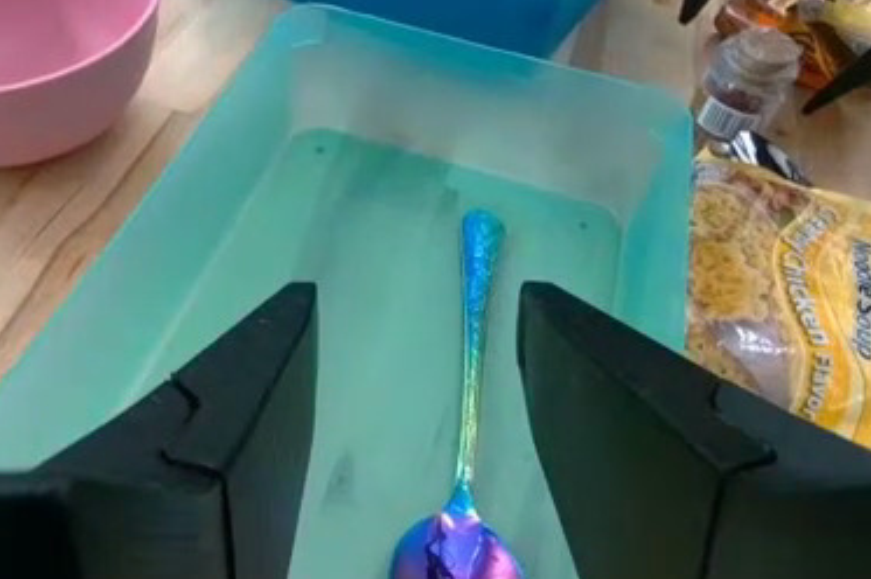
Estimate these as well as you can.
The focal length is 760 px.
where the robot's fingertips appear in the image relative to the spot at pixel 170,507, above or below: above
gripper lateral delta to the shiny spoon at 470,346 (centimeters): 3.6 right
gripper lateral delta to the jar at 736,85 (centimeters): 18.4 right
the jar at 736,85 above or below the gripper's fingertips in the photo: above
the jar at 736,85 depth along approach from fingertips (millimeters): 282
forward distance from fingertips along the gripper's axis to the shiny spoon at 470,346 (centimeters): 16.6
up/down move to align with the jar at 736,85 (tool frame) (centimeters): 3.0 down
